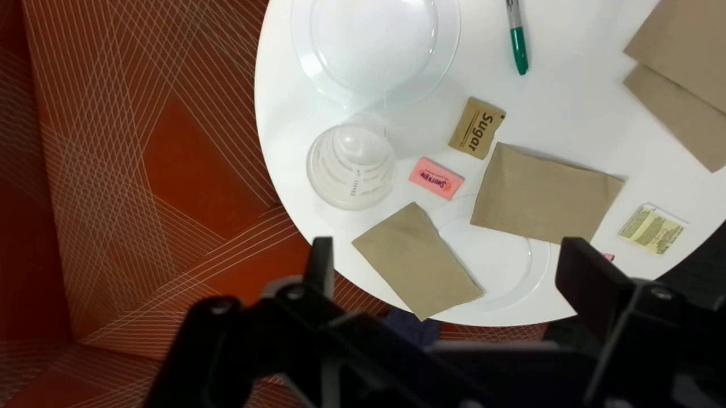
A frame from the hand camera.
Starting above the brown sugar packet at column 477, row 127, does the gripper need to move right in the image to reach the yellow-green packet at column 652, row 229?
yes

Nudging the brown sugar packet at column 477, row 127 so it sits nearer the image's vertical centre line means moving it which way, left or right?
left

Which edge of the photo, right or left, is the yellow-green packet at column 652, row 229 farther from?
left

